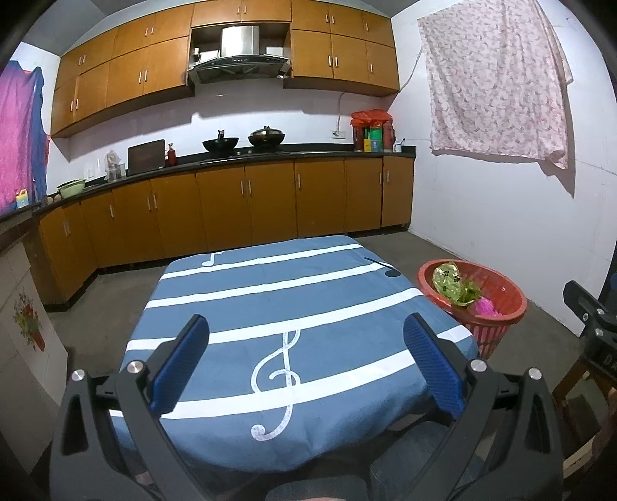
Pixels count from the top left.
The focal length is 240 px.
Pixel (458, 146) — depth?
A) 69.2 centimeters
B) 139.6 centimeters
B) 139.6 centimeters
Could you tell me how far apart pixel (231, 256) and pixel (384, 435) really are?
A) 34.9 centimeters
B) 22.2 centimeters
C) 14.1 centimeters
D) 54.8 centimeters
D) 54.8 centimeters
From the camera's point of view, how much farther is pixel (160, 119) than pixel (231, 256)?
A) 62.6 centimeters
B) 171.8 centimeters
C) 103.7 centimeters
C) 103.7 centimeters
